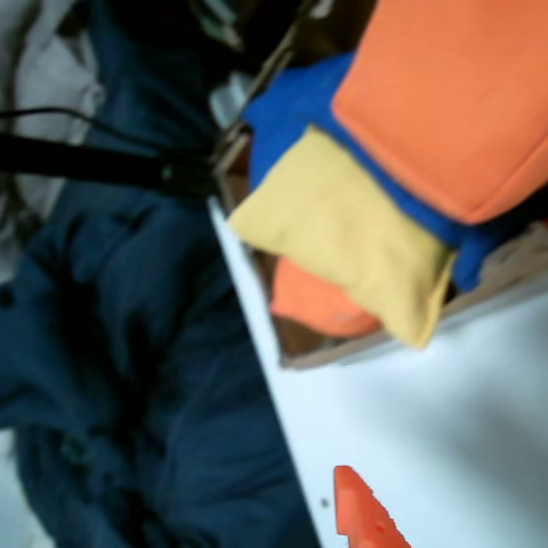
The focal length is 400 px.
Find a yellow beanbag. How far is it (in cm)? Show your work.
Position in the image: (319, 214)
Opposite edges: (268, 176), (445, 294)
Size in the image = √((445 - 268)² + (294 - 176)²) = 213 px
True size ≈ 7.9 cm
Distance = focal length · true size / size in the image = 400 · 7.9 / 213 = 14.8 cm
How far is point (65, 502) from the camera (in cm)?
57.0
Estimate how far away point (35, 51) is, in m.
0.525
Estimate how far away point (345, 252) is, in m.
0.138
